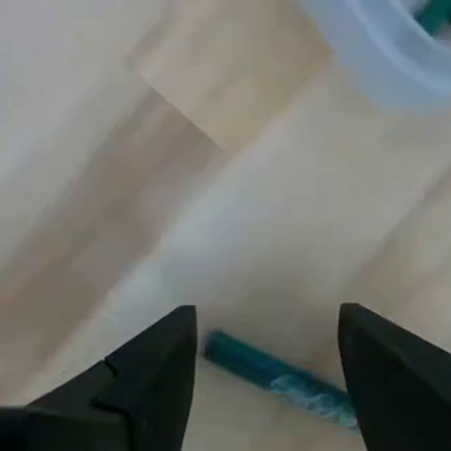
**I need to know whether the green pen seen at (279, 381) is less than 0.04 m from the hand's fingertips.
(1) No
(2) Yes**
(2) Yes

